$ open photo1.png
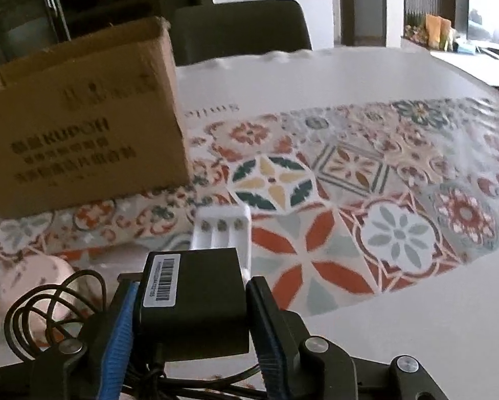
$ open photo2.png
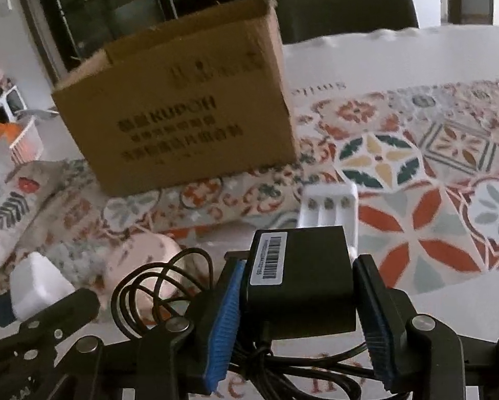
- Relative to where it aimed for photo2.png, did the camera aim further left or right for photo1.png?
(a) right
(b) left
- a
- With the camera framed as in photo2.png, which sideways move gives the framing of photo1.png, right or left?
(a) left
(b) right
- b
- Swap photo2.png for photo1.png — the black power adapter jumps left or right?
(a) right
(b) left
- b
